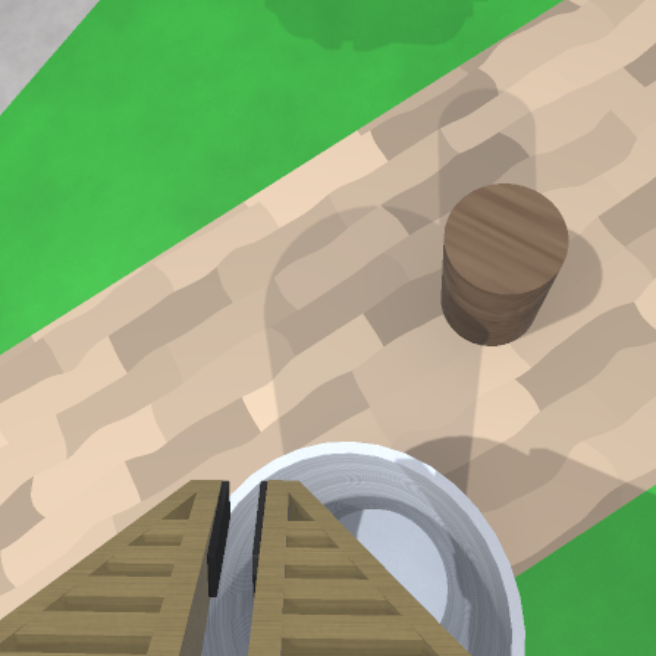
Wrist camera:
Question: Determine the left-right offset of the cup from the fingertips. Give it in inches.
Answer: right 1.8 inches

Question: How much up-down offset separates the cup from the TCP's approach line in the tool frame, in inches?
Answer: down 4.4 inches

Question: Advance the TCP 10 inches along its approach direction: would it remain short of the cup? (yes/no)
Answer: no

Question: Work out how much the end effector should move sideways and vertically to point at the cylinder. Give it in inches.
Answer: right 3.0 inches, up 0.2 inches

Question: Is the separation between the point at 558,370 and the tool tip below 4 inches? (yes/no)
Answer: no

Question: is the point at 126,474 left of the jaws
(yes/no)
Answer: yes

